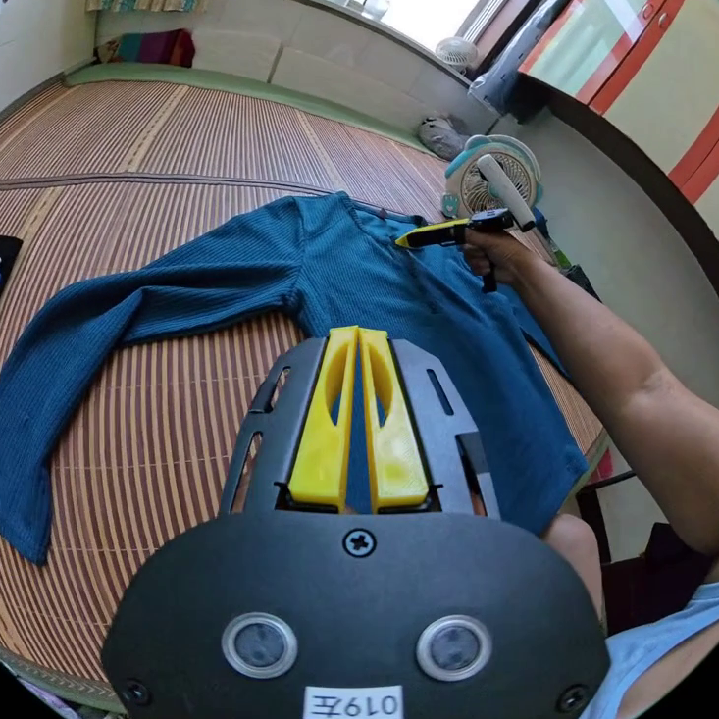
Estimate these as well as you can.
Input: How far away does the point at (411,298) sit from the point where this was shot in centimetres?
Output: 41.7
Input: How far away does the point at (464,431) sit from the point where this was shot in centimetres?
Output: 7.9
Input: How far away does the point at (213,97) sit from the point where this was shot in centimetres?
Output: 51.3
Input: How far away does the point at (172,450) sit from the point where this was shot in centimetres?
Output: 19.3
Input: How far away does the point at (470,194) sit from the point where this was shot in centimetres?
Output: 63.9
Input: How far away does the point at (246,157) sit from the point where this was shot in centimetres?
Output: 42.6
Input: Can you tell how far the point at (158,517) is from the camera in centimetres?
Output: 16.5
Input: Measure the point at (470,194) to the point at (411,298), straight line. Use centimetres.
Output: 47.5
